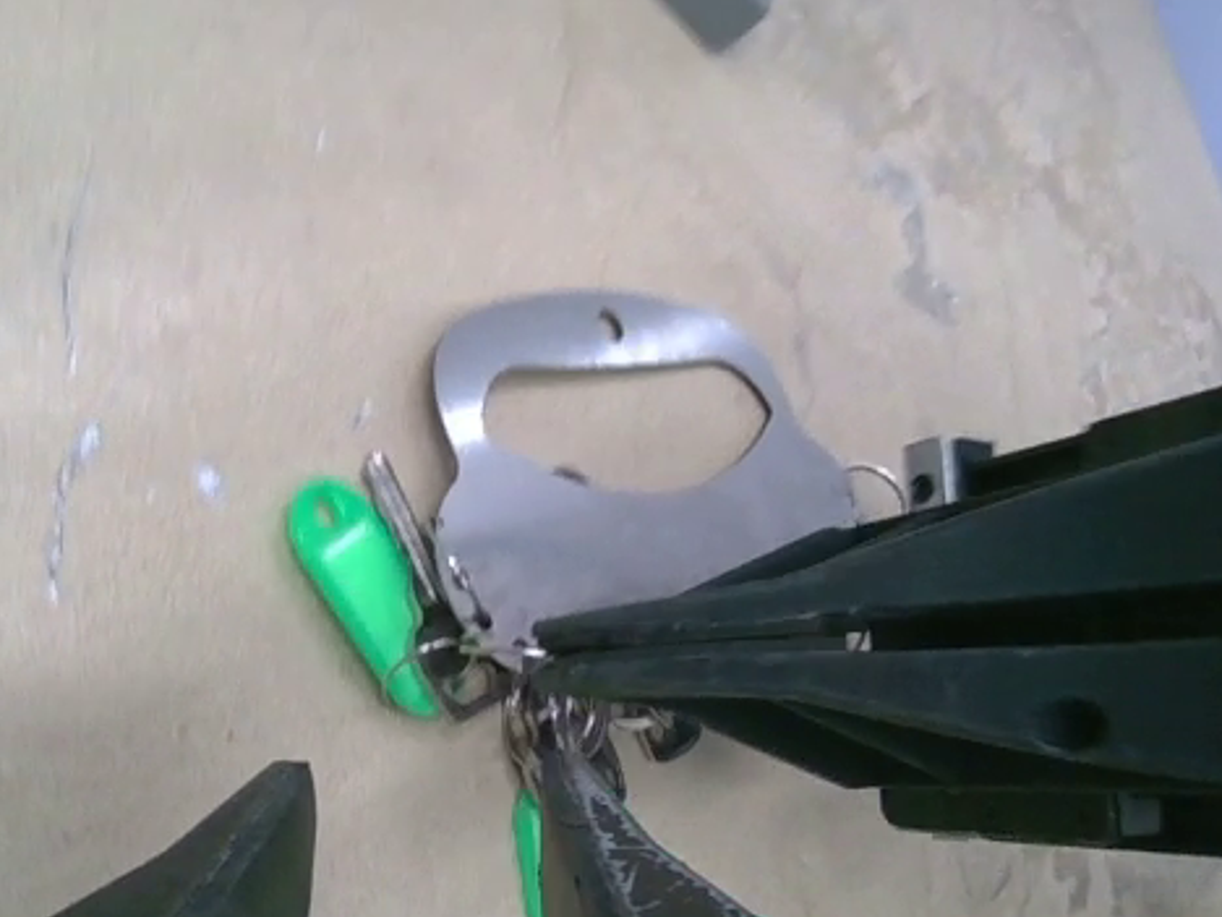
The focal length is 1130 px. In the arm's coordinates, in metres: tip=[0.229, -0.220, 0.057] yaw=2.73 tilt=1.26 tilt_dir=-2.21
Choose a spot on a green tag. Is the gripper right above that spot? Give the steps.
Green tag: at (351, 555)
Spot straight below the gripper: (272, 825)
Error right in the image ≈ 0.009 m
Error up in the image ≈ 0.047 m
Image right, in the arm's axes = (cos(yaw), sin(yaw)) = (cos(2.73), sin(2.73)) = (-0.916, 0.400)
Image up, in the arm's axes = (-sin(yaw), cos(yaw)) = (-0.400, -0.916)
Move = error right · image right + error up · image up = 0.009 · (-0.916, 0.400) + 0.047 · (-0.400, -0.916) = (-0.027, -0.039) m
New position = tip + move = (0.229, -0.220) + (-0.027, -0.039) = (0.202, -0.259) m
Length of the move = √((-0.027)² + (-0.039)²) = 0.047 m
Lined up (within 0.02 m)? 0.047 ≥ 0.02, so no
